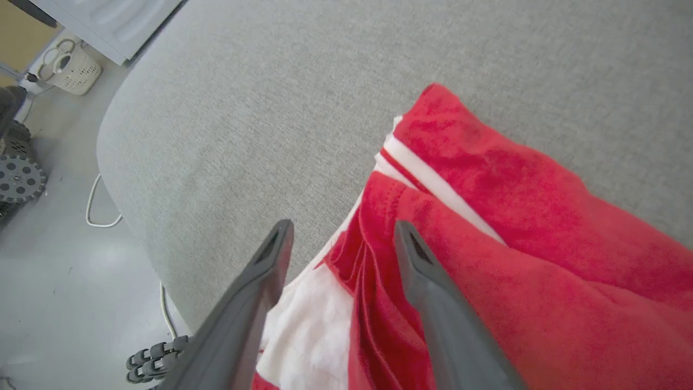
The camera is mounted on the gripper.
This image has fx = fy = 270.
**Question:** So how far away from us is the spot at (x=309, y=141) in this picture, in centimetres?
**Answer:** 18.8 cm

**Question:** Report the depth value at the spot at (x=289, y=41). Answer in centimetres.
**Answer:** 24.4 cm

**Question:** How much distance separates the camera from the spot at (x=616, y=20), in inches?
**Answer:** 4.9 in

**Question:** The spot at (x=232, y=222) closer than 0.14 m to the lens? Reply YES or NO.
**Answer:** NO

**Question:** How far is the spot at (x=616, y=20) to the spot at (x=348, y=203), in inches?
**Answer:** 6.5 in

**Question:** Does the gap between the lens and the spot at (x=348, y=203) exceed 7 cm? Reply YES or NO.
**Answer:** YES

